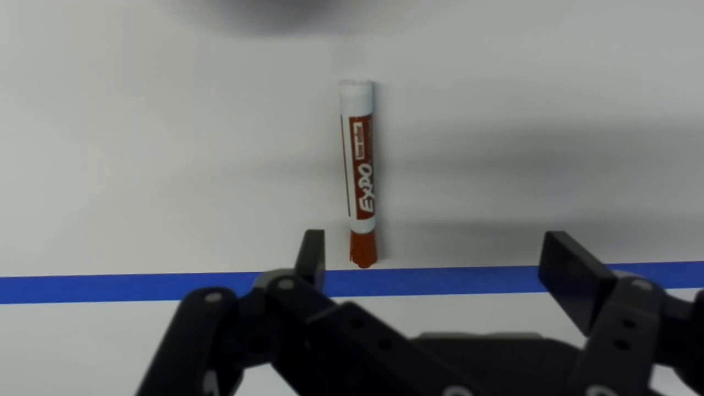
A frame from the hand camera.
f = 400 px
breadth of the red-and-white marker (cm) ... 1.7
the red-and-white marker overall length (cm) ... 12.4
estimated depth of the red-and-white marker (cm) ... 23.1
